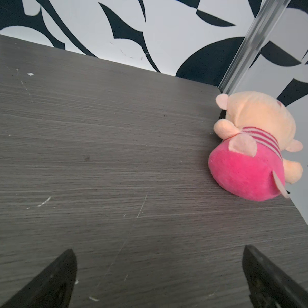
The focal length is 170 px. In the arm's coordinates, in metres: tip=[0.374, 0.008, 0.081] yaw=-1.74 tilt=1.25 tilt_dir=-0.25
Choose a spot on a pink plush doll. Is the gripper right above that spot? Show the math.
Pink plush doll: at (253, 149)
Spot straight below the gripper: (137, 282)
Offset right in the image ≈ 0.110 m
Offset up in the image ≈ 0.108 m
Image right, in the arm's axes = (cos(yaw), sin(yaw)) = (cos(-1.74), sin(-1.74)) = (-0.168, -0.986)
Image up, in the arm's axes = (-sin(yaw), cos(yaw)) = (0.986, -0.168)
Move = offset right × image right + offset up × image up = 0.110 × (-0.168, -0.986) + 0.108 × (0.986, -0.168) = (0.088, -0.127) m
Goal = tip + move = (0.374, 0.008) + (0.088, -0.127) = (0.462, -0.119) m
Distance to move = √(0.088² + (-0.127)²) = 0.155 m
Lined up (within 0.02 m)? 0.155 ≥ 0.02, so no
